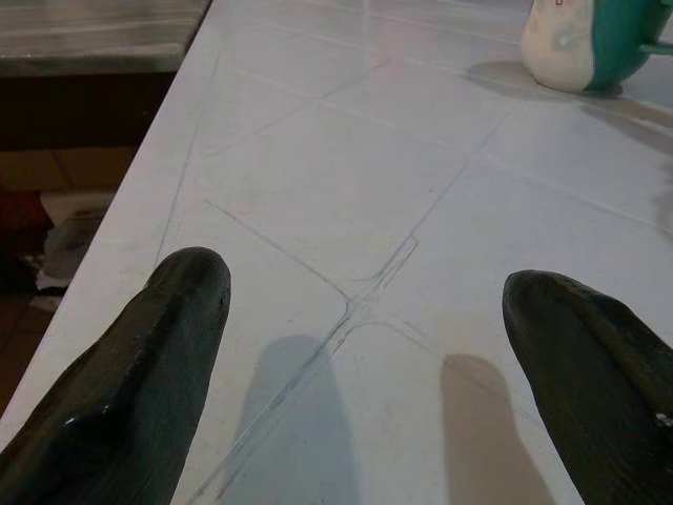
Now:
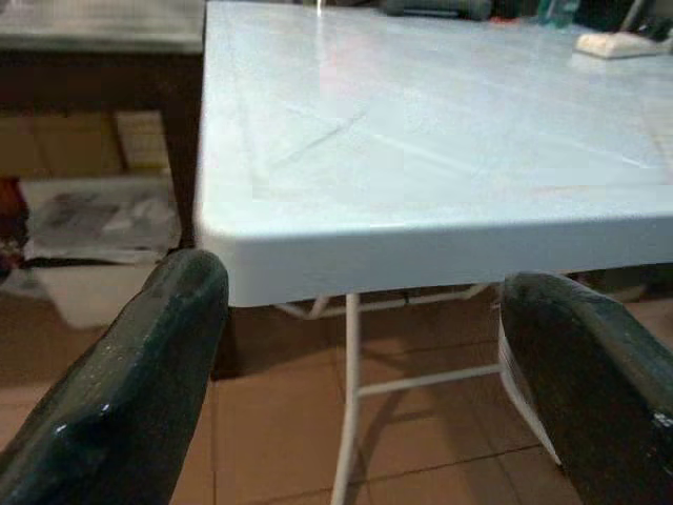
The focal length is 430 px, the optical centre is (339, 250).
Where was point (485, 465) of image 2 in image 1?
out of view
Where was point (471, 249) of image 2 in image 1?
out of view
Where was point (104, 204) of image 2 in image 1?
hidden
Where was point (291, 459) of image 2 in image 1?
out of view
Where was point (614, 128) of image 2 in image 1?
out of view
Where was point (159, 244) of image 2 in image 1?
hidden
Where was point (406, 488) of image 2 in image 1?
out of view
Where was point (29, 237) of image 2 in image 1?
[42, 263]
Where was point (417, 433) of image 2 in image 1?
out of view
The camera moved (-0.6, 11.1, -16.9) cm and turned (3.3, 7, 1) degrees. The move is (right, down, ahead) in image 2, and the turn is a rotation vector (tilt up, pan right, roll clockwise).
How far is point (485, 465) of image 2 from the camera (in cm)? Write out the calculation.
Same point in image 1: out of view, so can't triangulate
Estimated depth ≈ 86.5 cm
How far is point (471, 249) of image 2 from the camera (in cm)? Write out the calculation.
Same point in image 1: out of view, so can't triangulate
Estimated depth ≈ 22.7 cm
